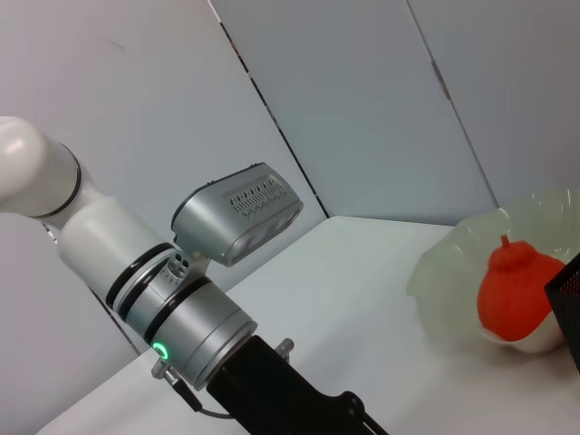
Q: Which one is more in the foreground, pixel column 141, row 199 or the fruit plate @ column 452, row 271?
A: The fruit plate @ column 452, row 271 is nearer.
Q: Work out whether pixel column 394, row 20 or pixel column 156, row 130 is the more distant one.
A: pixel column 156, row 130
Q: what depth is pixel column 128, row 128 at
Use cm.
A: About 85.5 centimetres from the camera.
Q: Estimate the distance between the camera and pixel column 323, row 207. Use cm.
A: 101.5 centimetres or so.
Q: In this image, is pixel column 527, row 201 over 100 centimetres away from the camera?
A: no
Q: How far do you reckon the fruit plate @ column 452, row 271 is from pixel column 323, row 207 (cm)?
A: They're about 49.1 centimetres apart.
Q: Please report the distance between the lens and pixel column 295, row 293. Use cm.
A: I'd estimate 77.8 centimetres.
